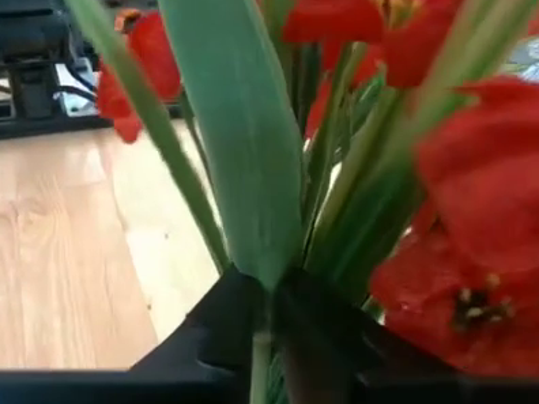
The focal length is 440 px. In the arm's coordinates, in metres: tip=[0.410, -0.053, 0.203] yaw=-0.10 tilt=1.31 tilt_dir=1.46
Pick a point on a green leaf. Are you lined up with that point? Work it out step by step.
Green leaf: pixel (215, 29)
Spot straight below the gripper: (268, 278)
Gap right in the picture ≈ -0.014 m
Gap up in the picture ≈ 0.009 m
Picture right, in the arm's axes = (cos(yaw), sin(yaw)) = (cos(-0.10), sin(-0.10)) = (0.995, -0.100)
Picture up, in the arm's axes = (-sin(yaw), cos(yaw)) = (0.100, 0.995)
Move = gap right × picture right + gap up × picture up = -0.014 × (0.995, -0.100) + 0.009 × (0.100, 0.995) = (-0.013, 0.010) m
Goal = tip + move = (0.410, -0.053) + (-0.013, 0.010) = (0.397, -0.043) m
Distance to move = √((-0.013)² + 0.010²) = 0.016 m
Lined up (within 0.02 m)? 0.016 < 0.02, so yes
